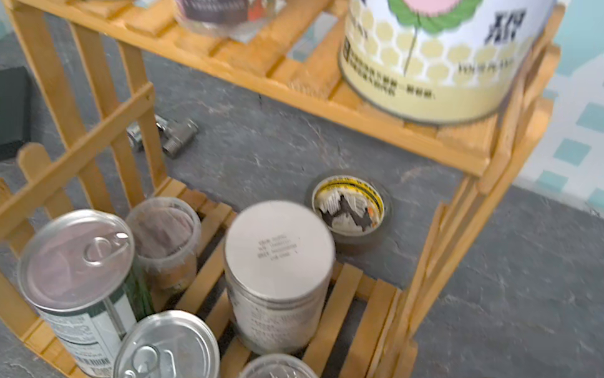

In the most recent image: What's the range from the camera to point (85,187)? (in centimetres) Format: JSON {"answer_cm": 36.2}
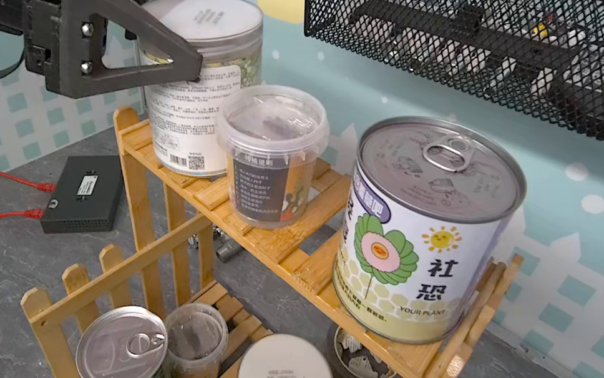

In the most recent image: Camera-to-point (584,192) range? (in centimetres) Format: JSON {"answer_cm": 49.7}
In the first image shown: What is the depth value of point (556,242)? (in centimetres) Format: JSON {"answer_cm": 51.1}
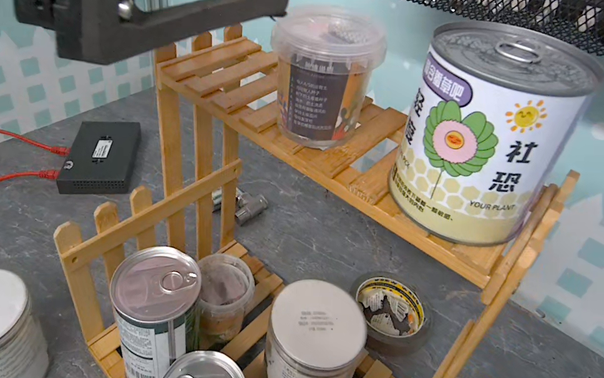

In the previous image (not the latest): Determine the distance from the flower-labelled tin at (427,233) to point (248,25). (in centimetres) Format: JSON {"answer_cm": 17.5}
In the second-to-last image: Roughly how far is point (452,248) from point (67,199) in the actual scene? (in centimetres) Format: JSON {"answer_cm": 62.7}
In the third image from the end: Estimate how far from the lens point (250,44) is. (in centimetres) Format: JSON {"answer_cm": 20.2}
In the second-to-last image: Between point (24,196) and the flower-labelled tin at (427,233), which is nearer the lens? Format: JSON {"answer": "flower-labelled tin at (427,233)"}
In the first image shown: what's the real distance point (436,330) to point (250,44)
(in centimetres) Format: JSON {"answer_cm": 33.5}
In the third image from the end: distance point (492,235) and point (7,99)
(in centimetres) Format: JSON {"answer_cm": 64.4}
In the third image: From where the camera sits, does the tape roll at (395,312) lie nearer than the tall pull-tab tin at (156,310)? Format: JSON {"answer": false}
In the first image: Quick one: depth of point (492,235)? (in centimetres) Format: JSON {"answer_cm": 50.7}
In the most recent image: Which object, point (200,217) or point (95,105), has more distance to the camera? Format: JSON {"answer": "point (95,105)"}
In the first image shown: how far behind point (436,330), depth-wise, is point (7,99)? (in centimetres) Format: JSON {"answer_cm": 10.9}
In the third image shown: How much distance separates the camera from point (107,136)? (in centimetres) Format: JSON {"answer_cm": 68.5}
